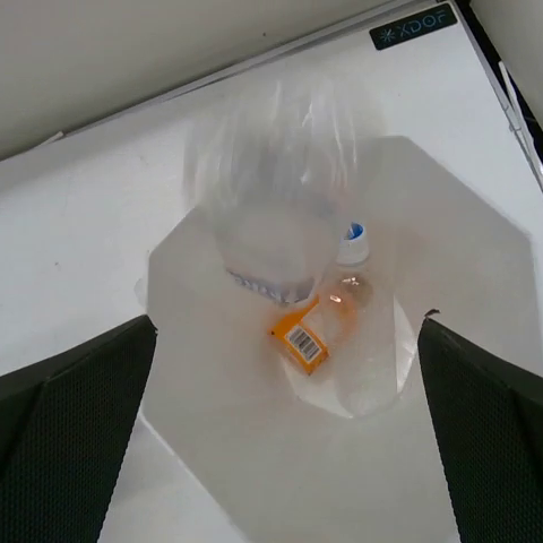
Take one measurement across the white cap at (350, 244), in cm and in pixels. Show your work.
True span ~ 2.2 cm
Opposite edges: (339, 244), (368, 244)
Apparent span = 368 - 339 = 29 px
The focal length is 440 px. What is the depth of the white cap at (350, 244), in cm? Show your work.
Depth = focal length * true span / apparent span = 440 * 2.2 / 29 = 33.4 cm
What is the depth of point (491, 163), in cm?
52.4
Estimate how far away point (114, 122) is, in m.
0.588
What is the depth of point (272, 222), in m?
0.298
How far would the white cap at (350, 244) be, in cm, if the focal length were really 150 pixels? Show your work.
Depth = focal length * true span / apparent span = 150 * 2.2 / 29 = 11.4 cm
